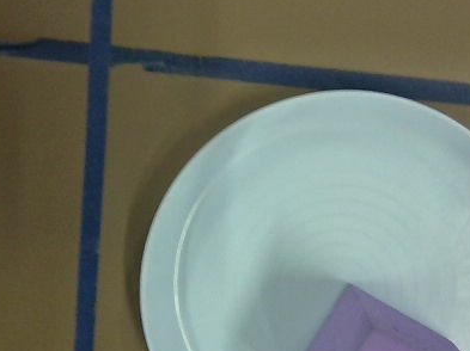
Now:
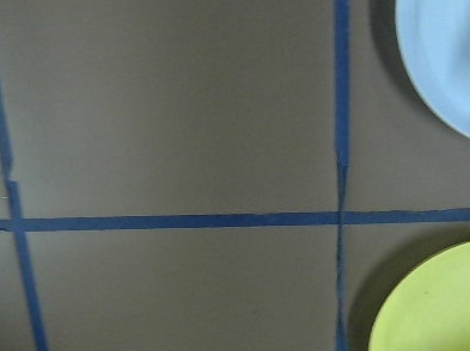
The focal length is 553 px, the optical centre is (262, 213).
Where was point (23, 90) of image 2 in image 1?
out of view
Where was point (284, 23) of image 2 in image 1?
[12, 264]
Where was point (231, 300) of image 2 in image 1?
out of view
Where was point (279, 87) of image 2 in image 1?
[0, 343]
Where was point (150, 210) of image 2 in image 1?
out of view
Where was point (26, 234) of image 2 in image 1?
out of view
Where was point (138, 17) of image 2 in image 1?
out of view
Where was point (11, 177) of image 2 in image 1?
out of view
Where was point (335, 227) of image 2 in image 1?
out of view
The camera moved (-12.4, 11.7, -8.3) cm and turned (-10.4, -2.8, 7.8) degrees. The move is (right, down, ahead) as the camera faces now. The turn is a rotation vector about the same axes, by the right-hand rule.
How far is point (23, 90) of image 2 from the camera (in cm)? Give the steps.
Same point in image 1: out of view, so can't triangulate
Depth by eye ≈ 39.0 cm
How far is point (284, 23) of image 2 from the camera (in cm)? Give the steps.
Same point in image 1: (12, 264)
Lens distortion: small
Corrected for the turn = (12, 264) rotated by (10.4, 2.8, -7.8) degrees = (47, 194)
Parallax in x = 47 − 284 = -237 px
Pixels from centre = 47 − 262 = -215 px
Depth = (focal length × move right − pixels from centre × move ahead) ÷ parallax = (553 × (-12.4) − (-215) × (-8.3)) ÷ (-237) = (-6857.2 − 1784.5) ÷ (-237) = -8641.7 ÷ (-237) = 36.5 cm
